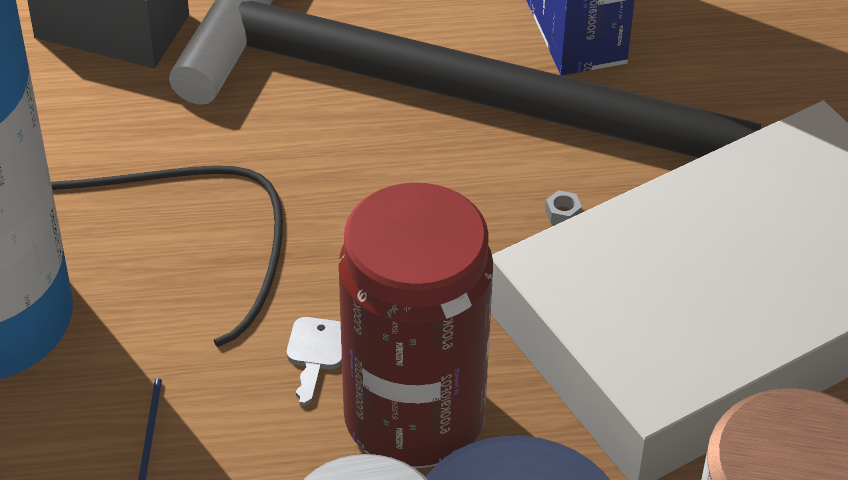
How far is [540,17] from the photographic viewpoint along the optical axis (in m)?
1.098

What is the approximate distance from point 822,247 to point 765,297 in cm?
4.4

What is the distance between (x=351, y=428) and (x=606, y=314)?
0.421 ft

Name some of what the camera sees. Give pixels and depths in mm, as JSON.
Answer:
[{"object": "jar", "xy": [415, 322], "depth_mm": 825}]

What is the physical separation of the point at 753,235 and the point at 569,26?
171 millimetres

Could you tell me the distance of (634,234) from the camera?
3.122 ft

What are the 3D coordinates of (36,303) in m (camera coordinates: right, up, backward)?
(-0.179, -0.029, -0.922)

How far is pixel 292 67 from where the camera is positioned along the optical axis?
108.4 cm

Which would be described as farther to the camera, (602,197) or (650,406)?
(602,197)

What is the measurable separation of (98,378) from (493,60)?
0.895 feet

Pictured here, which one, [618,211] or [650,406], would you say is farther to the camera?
[618,211]

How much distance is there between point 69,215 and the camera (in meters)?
1.010

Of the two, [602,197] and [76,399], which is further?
[602,197]

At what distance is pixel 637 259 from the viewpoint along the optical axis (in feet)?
3.088

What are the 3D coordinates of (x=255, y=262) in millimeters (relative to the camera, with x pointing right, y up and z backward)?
(-84, -11, -991)

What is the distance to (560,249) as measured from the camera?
94.5 cm

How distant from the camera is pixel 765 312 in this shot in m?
0.920

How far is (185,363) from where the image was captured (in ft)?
3.110
